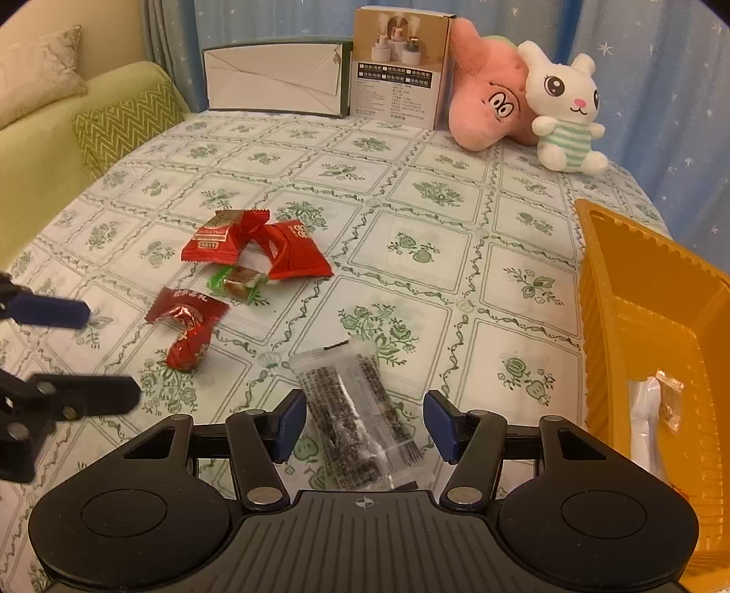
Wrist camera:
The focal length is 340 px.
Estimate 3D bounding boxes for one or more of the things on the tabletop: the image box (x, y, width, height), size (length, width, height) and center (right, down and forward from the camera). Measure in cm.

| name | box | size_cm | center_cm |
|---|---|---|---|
| red candy wrapper | [145, 287, 84, 84] | [6.1, 5.3, 2.4] | [-11.7, 1.7, 19.0] |
| red candy wrapper | [253, 219, 80, 61] | [4.7, 4.2, 2.4] | [-5.2, -3.4, 23.8] |

